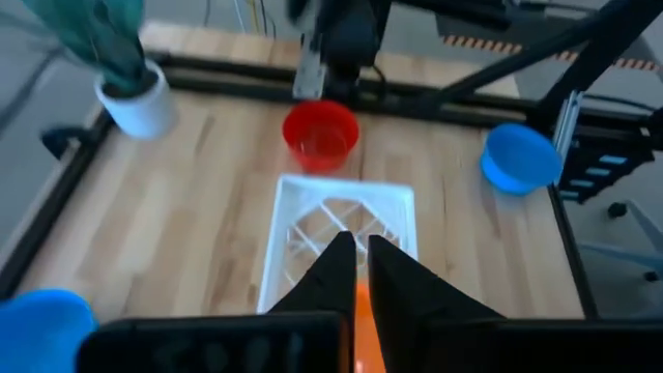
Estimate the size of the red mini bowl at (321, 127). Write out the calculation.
Actual span ≈ 12.2 cm
Edge pixels: (306, 101), (339, 167)
Span in the image = √((339 − 306)² + (167 − 101)²) = 74 px
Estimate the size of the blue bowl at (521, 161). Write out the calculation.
Actual span ≈ 12.0 cm
Edge pixels: (483, 148), (559, 173)
Span in the image = √((559 − 483)² + (173 − 148)²) = 80 px
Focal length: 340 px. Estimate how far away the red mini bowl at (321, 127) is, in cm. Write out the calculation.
Distance from the camera = focal length × actual span ÷ span in the image = 340 × 12.2 ÷ 74 = 56.1 cm
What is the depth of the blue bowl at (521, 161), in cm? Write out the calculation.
Distance from the camera = focal length × actual span ÷ span in the image = 340 × 12.0 ÷ 80 = 51.0 cm
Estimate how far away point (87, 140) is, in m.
0.493
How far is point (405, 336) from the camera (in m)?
0.068
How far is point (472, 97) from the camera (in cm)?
62.6
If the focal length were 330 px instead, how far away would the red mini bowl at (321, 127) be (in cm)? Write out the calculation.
Distance from the camera = focal length × actual span ÷ span in the image = 330 × 12.2 ÷ 74 = 54.4 cm
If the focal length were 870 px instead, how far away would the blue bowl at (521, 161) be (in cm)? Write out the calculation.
Distance from the camera = focal length × actual span ÷ span in the image = 870 × 12.0 ÷ 80 = 130.5 cm
